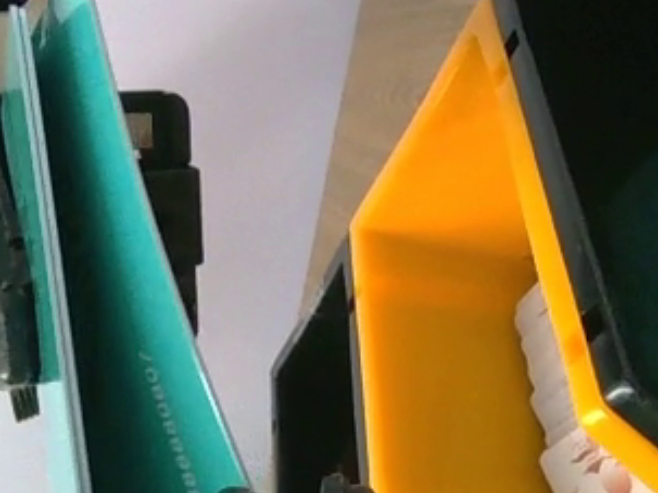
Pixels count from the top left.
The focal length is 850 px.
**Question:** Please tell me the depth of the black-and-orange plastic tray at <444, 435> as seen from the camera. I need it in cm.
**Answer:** around 28.7 cm

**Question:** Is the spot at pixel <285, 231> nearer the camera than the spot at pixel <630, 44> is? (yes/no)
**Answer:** no

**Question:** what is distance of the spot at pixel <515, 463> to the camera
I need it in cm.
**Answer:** around 28.8 cm

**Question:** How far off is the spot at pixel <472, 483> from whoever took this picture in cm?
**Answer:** around 27.9 cm

